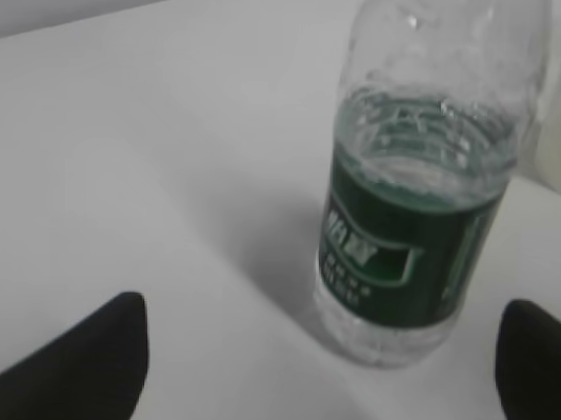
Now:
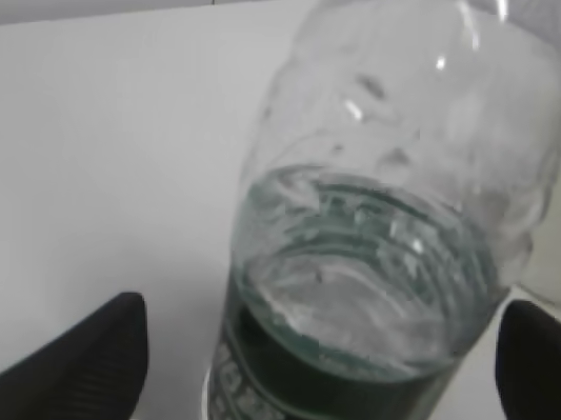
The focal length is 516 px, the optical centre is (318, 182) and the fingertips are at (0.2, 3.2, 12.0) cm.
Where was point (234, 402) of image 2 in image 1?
[341, 251]
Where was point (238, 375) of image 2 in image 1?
[344, 228]
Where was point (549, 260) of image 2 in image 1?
out of view
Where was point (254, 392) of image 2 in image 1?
[355, 235]
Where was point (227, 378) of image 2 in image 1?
[336, 235]
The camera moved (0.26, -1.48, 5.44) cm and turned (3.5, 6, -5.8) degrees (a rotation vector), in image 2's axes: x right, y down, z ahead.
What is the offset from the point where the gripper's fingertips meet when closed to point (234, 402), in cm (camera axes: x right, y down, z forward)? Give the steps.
In image 1: (341, 251)
Lens distortion: small
With the camera's turn undone = (341, 251) rotated by (-3.5, -6, 5.8) degrees = (278, 283)
Disparity in y = 283 - 402 = -119 px
Pixels from centre = 283 - 182 = 101 px
Depth = (focal length × move down - pixels from centre × move ahead) / disparity = (516 × (-1.48) - 101 × 5.44) / (-119) = (-763.68 - 549.44) / (-119) = -1313.12 / (-119) = 11.0 cm
Right of the camera = (x - centre x) × depth / focal length = (234 - 318) × 11.0 / 516 = -1.8 cm
Down from the camera = (y - centre y) × depth / focal length = (402 - 182) × 11.0 / 516 = 4.7 cm
Offset = (right, down, depth) - fingertips = (-1.8, 4.7, 11.0) - (0.2, 3.2, 12.0) = (-2.0, 1.5, -1.0) cm
Between the fingers? maybe
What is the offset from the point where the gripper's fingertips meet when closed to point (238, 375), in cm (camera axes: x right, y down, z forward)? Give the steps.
In image 1: (344, 228)
Lens distortion: small
With the camera's turn undone = (344, 228) rotated by (-3.5, -6, 5.8) degrees = (284, 260)
Disparity in y = 260 - 375 = -115 px
Pixels from centre = 260 - 182 = 78 px
Depth = (focal length × move down - pixels from centre × move ahead) / disparity = (516 × (-1.48) - 78 × 5.44) / (-115) = (-763.68 - 424.32) / (-115) = -1188 / (-115) = 10.3 cm
Right of the camera = (x - centre x) × depth / focal length = (238 - 318) × 10.3 / 516 = -1.6 cm
Down from the camera = (y - centre y) × depth / focal length = (375 - 182) × 10.3 / 516 = 3.9 cm
Offset = (right, down, depth) - fingertips = (-1.6, 3.9, 10.3) - (0.2, 3.2, 12.0) = (-1.8, 0.7, -1.7) cm
Between the fingers? yes
